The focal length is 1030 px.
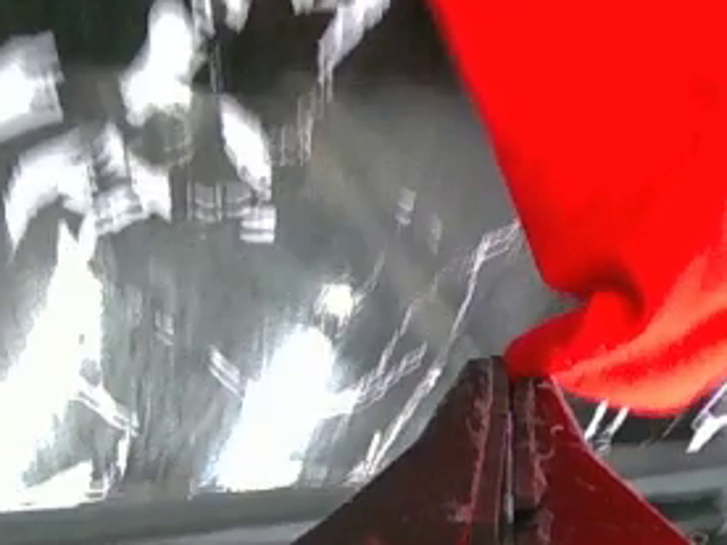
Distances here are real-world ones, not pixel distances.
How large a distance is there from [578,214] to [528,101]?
0.018m

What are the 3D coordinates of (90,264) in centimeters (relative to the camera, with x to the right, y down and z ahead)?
(-3.9, -0.1, 15.8)

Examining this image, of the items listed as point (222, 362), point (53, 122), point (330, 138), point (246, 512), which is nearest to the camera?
point (53, 122)

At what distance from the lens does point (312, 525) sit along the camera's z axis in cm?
8.8

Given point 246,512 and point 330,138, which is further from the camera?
point 246,512

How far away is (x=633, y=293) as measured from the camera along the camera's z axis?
146 millimetres

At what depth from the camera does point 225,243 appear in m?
0.167

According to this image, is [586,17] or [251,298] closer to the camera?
[586,17]

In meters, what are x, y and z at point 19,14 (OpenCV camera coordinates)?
(-0.040, -0.030, 0.127)

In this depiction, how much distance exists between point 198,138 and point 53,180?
0.020m

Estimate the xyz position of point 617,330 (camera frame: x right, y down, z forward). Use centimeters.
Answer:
(3.7, 0.8, 14.6)

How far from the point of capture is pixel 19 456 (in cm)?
17.8

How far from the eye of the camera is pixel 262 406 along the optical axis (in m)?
0.200

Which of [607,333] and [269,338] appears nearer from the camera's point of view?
[607,333]

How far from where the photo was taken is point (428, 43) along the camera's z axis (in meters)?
0.158

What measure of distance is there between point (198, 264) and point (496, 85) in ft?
0.179

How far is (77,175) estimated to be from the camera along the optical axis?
0.146 metres

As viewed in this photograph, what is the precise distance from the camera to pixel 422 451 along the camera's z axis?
10.8 centimetres

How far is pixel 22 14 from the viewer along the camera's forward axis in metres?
0.127

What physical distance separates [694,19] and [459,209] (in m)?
0.054

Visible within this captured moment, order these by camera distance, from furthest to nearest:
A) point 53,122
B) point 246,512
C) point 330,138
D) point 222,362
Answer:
point 246,512
point 222,362
point 330,138
point 53,122

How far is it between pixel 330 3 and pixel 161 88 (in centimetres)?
2.6

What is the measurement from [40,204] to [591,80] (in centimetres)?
8.0
